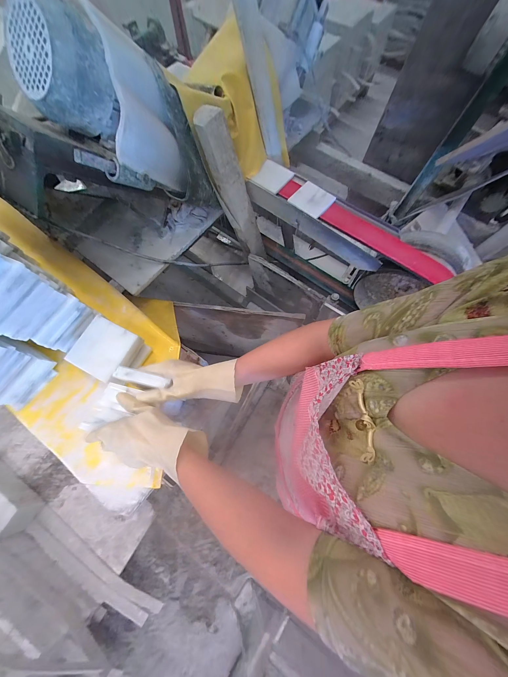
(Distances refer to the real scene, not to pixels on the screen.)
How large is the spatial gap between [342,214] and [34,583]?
148.3 cm

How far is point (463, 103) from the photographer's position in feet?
3.17

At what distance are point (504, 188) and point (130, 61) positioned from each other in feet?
3.99

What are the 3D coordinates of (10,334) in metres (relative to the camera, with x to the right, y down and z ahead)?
(-0.388, -0.006, 0.366)

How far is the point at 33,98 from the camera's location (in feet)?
1.20

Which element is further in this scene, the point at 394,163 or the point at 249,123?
the point at 394,163

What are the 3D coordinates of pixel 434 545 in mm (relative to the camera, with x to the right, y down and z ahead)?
(113, 130, 144)

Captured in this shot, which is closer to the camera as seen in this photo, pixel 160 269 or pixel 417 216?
pixel 160 269

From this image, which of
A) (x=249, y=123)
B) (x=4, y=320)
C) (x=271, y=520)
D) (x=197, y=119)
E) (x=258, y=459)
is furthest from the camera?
(x=258, y=459)

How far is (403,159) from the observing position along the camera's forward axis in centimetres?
122.1

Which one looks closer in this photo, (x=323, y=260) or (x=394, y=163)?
(x=323, y=260)

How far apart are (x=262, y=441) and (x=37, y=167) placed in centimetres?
121.7

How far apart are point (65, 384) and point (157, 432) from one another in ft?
1.07

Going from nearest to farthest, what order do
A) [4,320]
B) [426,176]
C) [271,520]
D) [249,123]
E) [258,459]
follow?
[271,520]
[4,320]
[249,123]
[426,176]
[258,459]

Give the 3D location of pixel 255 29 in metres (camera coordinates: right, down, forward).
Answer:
(0.003, -0.690, 0.513)

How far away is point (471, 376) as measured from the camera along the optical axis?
0.17 metres

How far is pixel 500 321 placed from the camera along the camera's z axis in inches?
6.54

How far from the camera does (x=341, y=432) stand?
254mm

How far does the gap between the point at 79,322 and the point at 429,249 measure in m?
0.89

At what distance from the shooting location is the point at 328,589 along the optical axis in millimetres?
175

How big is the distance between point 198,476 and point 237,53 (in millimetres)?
807

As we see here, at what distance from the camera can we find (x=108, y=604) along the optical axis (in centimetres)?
79.6

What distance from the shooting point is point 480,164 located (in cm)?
77.3
